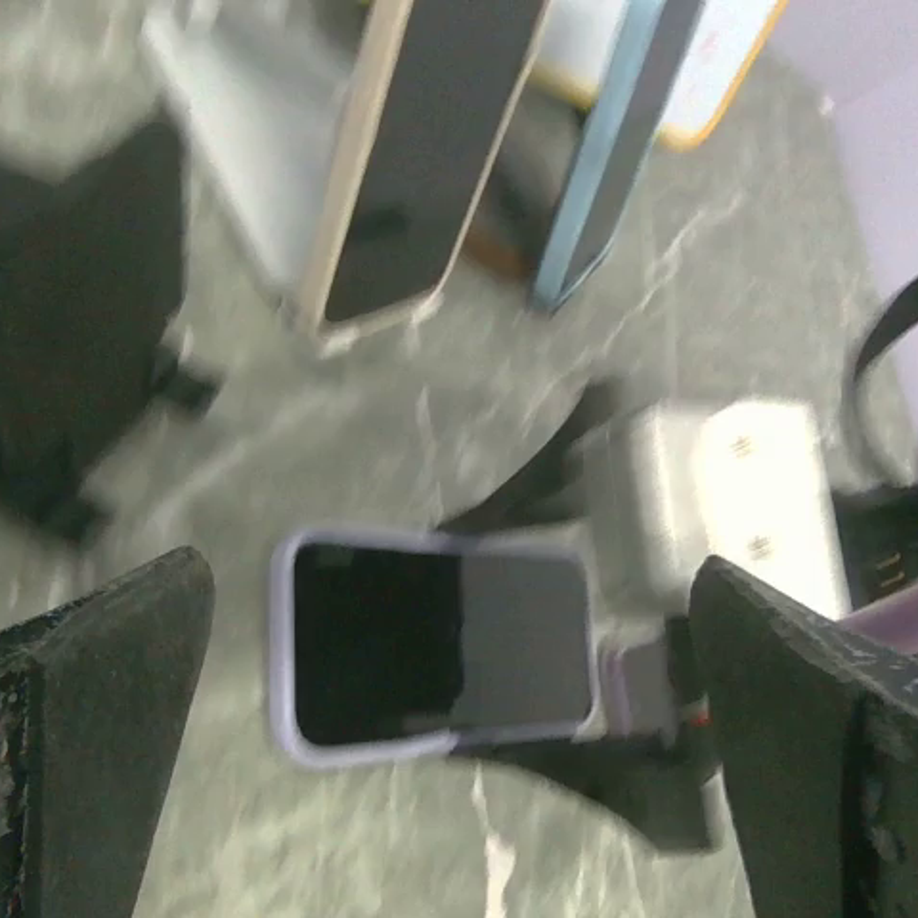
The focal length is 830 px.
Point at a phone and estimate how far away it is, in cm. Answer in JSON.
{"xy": [431, 626], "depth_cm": 30.3}
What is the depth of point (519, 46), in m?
0.268
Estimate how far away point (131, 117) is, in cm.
28.1
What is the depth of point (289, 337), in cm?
30.4
